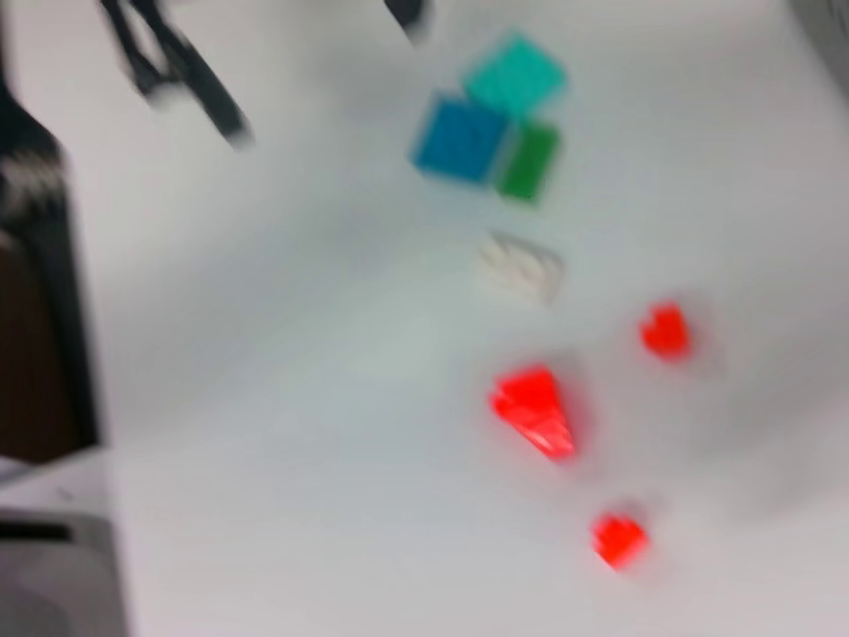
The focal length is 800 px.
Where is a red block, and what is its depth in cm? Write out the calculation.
Location: (525, 401)
Endpoints: (517, 374), (541, 450)
Span in pixels = sqrt((541 - 517)^2 + (450 - 374)^2) = 80 px
Physical span ≈ 2.8 cm
Distance = focal length * physical span / span in pixels = 800 * 2.8 / 80 = 28.0 cm
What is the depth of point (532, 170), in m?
0.320
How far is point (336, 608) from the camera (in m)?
0.292
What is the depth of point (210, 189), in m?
0.363
